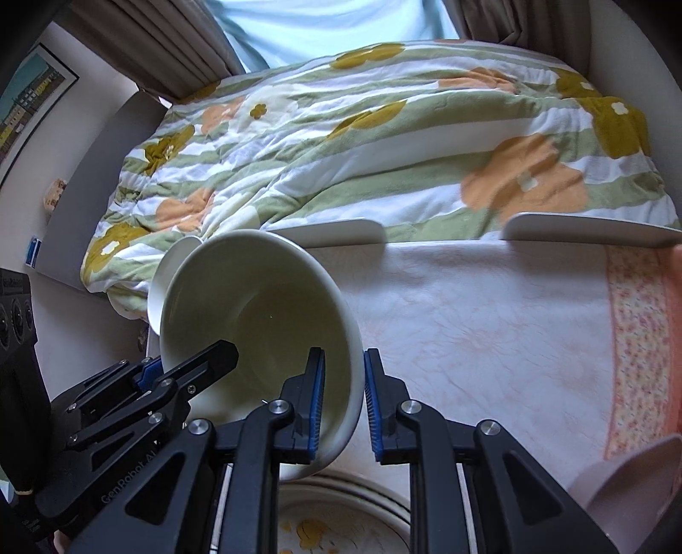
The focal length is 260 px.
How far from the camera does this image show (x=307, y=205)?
1.630 ft

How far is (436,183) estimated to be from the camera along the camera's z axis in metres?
0.42

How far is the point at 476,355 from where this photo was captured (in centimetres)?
16.6

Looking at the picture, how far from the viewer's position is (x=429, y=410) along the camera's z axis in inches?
2.75

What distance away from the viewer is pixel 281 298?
5.35 inches

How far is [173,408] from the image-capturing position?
80 millimetres

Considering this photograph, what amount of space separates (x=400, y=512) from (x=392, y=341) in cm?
12.5

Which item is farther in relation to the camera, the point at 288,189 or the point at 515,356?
the point at 288,189

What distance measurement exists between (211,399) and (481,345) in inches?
7.07

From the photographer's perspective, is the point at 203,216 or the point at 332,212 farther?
the point at 203,216

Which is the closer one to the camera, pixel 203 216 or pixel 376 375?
pixel 376 375

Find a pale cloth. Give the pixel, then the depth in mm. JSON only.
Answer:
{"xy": [490, 324], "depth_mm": 169}

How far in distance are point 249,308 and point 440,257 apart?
0.474ft

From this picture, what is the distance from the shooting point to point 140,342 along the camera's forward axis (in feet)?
2.96

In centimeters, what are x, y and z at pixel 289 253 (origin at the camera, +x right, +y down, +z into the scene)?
(-1.9, -1.4, 9.6)

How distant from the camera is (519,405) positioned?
14.3 cm

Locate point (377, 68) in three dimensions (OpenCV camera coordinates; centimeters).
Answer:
(11.1, -67.0, 56.8)

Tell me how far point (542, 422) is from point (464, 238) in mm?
296
